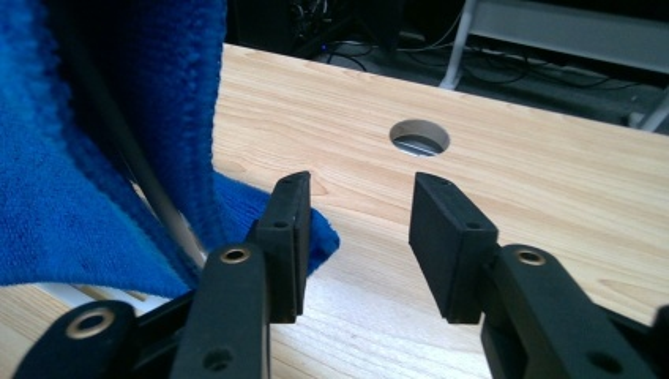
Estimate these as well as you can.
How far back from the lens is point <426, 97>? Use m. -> ~0.329 meters
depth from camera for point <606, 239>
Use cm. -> ~21.5 centimeters
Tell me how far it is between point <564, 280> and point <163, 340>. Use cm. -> ~7.4 centimeters
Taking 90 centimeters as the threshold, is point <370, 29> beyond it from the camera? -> Yes
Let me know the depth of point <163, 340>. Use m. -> ~0.061 meters
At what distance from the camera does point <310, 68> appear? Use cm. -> ~37.0 centimeters
